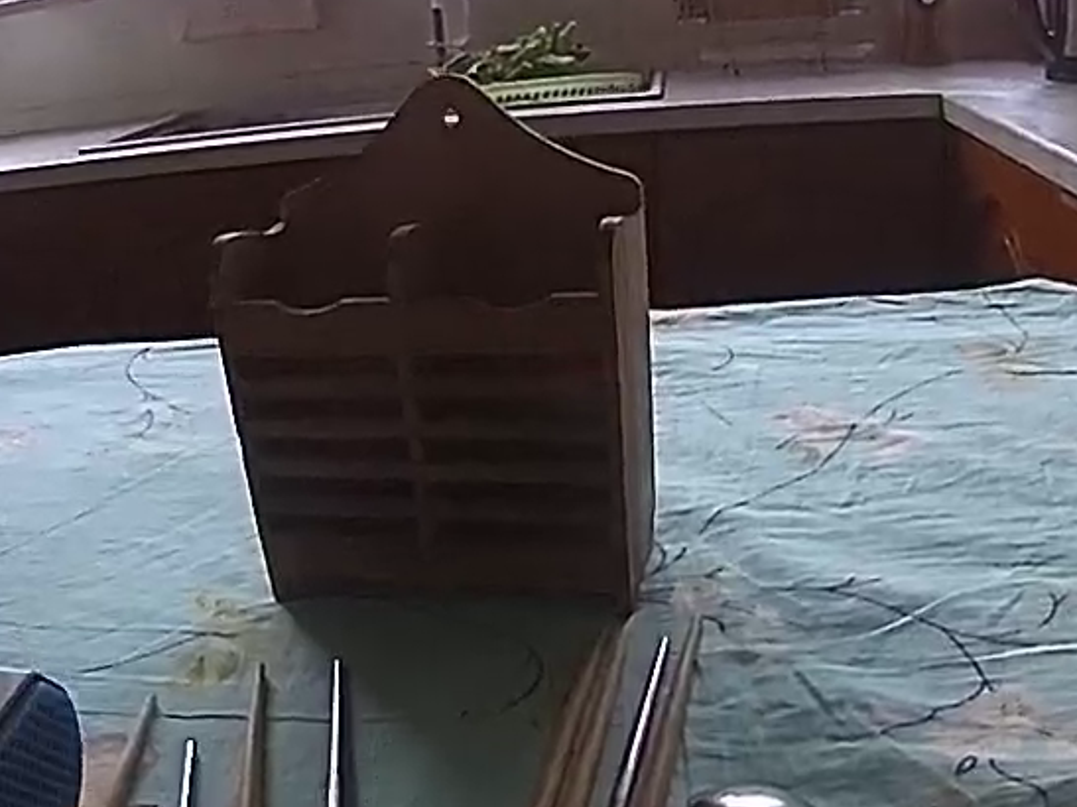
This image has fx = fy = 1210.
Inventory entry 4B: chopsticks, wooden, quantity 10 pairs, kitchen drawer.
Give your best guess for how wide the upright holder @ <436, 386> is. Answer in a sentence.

The upright holder @ <436, 386> has a width of 14.3 cm.

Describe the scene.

A dark wooden holder with slatted sides stands on a cloth-covered table, with several chopstick-like sticks lying in front of it. Behind the table is a kitchen counter with something green and leafy on it. The light comes from behind, so the holder's front is in shadow.

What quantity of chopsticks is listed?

The entry lists 10 pairs of chopsticks.

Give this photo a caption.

A wooden holder and slender sticks on a patterned tablecloth in a kitchen.

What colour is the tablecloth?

The tablecloth is mainly pale blue-green.

